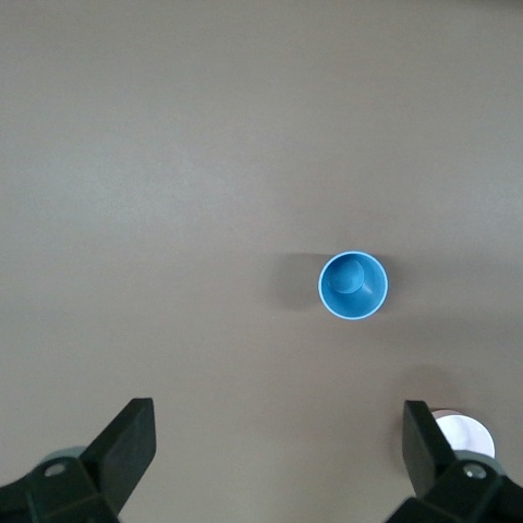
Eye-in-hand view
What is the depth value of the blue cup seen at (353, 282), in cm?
60.9 cm
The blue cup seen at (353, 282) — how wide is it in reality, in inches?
3.8 in
